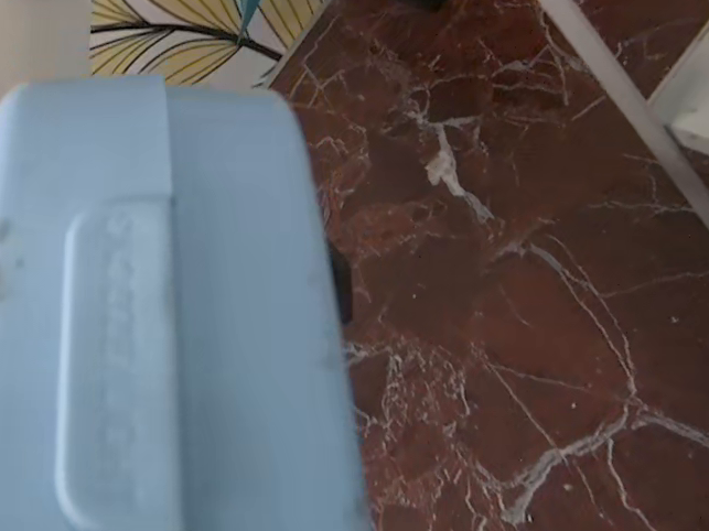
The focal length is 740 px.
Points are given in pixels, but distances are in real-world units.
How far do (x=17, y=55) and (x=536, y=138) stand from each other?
37.1 centimetres

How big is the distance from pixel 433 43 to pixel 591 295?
0.23 m

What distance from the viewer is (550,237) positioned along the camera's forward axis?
47.5 cm

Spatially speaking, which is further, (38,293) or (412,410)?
(412,410)

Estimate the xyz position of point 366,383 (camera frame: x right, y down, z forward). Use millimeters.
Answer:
(2, 65, 504)

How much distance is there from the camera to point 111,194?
0.08m

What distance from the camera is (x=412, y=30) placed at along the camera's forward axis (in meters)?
0.61

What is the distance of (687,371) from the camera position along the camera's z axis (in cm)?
41.2

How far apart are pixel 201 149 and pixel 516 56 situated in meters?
0.49

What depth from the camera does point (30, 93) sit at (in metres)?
0.08

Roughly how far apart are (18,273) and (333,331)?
0.03m

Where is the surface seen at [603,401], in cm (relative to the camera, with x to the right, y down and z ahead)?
(11.3, 5.6, 42.6)

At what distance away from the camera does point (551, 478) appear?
0.42 m

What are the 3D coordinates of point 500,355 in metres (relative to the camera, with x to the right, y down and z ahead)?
(0.073, 0.042, 0.465)

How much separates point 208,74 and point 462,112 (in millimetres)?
298

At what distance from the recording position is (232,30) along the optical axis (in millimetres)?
730

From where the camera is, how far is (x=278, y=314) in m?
0.08

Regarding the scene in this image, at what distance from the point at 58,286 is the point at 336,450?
0.03 meters

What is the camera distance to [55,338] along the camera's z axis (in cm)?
7.1
